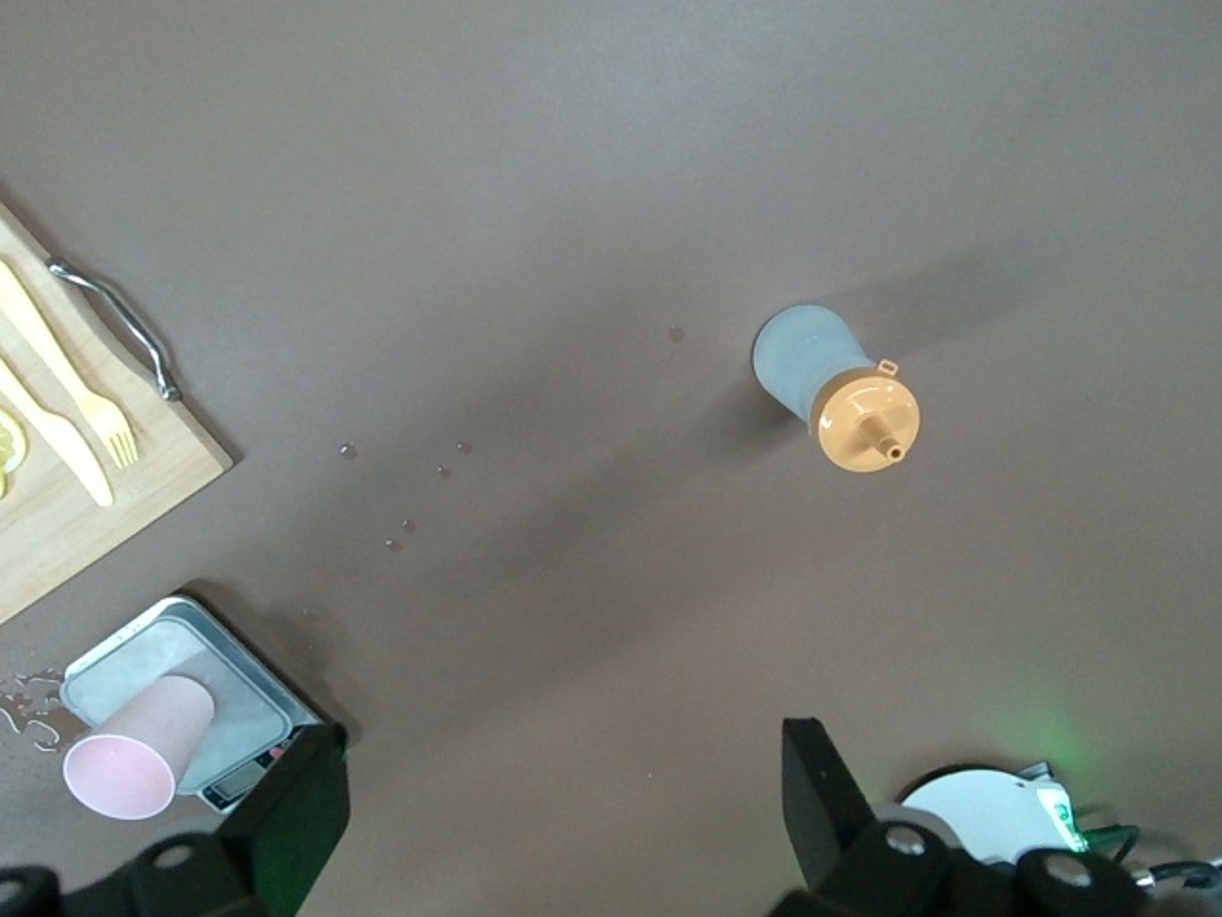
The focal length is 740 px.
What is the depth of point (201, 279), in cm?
51.0
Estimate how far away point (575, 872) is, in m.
0.729
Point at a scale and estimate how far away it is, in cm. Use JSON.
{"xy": [176, 639], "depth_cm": 57.8}
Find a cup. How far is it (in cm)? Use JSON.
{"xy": [125, 768], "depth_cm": 51.4}
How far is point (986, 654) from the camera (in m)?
0.627
